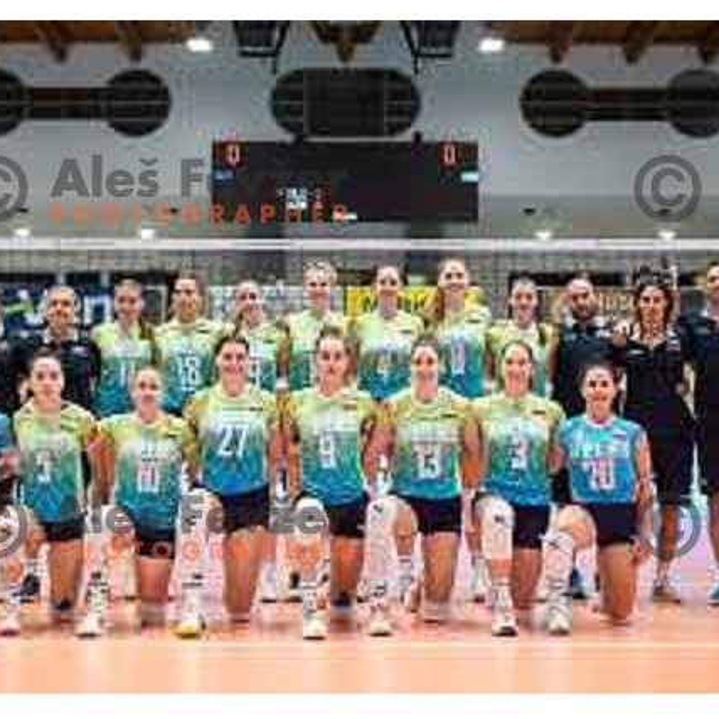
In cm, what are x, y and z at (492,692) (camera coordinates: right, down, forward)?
(45, 114, 455)

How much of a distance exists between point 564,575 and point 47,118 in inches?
465

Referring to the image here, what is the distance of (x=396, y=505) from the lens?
240 inches

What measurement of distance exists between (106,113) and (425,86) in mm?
3902

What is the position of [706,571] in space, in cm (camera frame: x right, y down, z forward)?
(224, 137, 866)

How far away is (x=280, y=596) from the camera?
713 centimetres

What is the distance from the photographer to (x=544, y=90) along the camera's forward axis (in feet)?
54.5

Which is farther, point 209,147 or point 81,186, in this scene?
point 209,147

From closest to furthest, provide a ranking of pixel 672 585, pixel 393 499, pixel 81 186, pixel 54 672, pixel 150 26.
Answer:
pixel 54 672, pixel 393 499, pixel 672 585, pixel 81 186, pixel 150 26

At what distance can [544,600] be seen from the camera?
275 inches

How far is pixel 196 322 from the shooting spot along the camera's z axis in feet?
23.6

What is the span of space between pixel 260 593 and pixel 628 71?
1131 centimetres

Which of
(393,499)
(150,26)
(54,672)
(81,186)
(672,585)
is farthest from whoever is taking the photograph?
(150,26)

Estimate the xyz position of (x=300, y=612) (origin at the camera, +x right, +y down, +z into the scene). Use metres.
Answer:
(-0.30, 1.27, 6.68)

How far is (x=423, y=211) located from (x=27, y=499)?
8.56 m

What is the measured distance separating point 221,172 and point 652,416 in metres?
8.32

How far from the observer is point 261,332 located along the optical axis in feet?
23.9

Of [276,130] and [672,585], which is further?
[276,130]

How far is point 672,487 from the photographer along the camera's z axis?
22.4ft

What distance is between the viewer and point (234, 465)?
6194 millimetres

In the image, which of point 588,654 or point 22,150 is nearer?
point 588,654

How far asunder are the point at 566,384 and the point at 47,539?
2799 millimetres

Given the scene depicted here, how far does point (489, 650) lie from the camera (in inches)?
219
